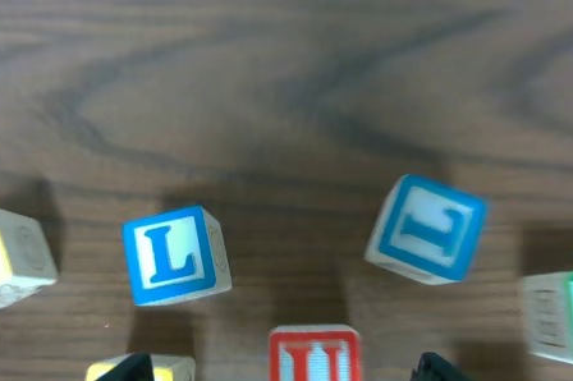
1. Sweeping your gaze up the frame from its lower edge, which would you notice first, the yellow-faced cube seen at x=173, y=368 or the block seen at x=423, y=238?
the yellow-faced cube
2. Which has fewer pixel columns between it and the image's left edge: the yellow-faced cube seen at x=173, y=368 or the block seen at x=423, y=238?
the yellow-faced cube
3. If a vertical crop line were drawn between the block seen at x=423, y=238 and the yellow-faced cube seen at x=173, y=368, which side, left or right, should you keep to retain the block seen at x=423, y=238?
right
